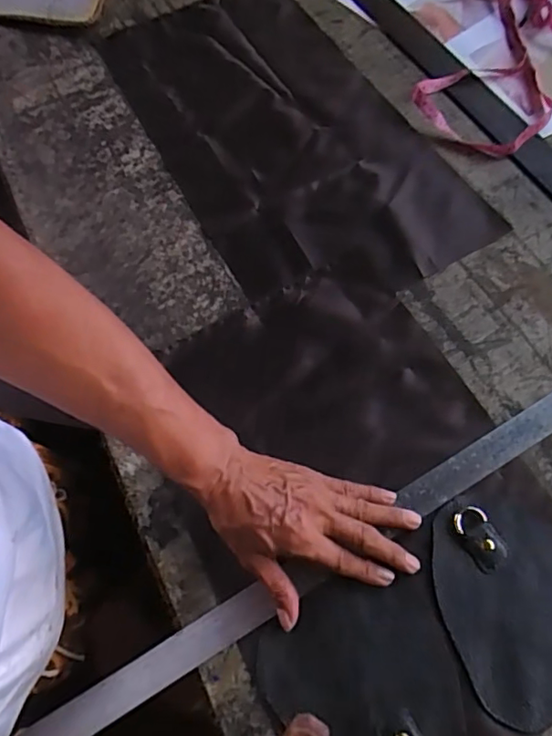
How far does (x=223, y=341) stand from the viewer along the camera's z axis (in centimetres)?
54.8

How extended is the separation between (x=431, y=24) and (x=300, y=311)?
508mm

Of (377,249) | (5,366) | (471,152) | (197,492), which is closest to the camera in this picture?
(5,366)

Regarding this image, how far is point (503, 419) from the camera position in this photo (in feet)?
1.598

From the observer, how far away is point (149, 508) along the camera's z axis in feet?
1.593

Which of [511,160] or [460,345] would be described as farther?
[511,160]

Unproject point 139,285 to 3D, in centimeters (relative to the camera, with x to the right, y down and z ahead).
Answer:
(-14.3, -8.8, 58.9)

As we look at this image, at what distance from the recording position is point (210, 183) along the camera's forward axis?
2.105 ft

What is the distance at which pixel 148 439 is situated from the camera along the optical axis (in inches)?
15.40

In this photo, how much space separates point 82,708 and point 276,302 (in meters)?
0.371

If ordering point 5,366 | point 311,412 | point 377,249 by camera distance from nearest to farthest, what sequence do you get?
1. point 5,366
2. point 311,412
3. point 377,249

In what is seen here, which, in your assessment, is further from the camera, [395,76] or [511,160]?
[395,76]

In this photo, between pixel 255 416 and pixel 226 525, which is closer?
pixel 226 525

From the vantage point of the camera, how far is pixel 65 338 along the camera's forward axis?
0.349 meters

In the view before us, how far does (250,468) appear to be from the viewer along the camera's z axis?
0.429 meters

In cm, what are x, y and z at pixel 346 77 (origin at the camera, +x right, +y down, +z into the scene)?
(9.6, -39.5, 72.5)

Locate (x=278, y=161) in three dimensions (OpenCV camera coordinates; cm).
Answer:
(0.4, -24.7, 64.8)

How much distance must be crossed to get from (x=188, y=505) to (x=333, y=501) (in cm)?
12.7

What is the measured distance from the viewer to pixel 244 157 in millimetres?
651

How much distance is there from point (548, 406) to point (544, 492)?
0.258ft

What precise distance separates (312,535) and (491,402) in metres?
0.212

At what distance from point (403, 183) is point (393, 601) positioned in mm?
439

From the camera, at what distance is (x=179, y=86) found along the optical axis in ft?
2.364
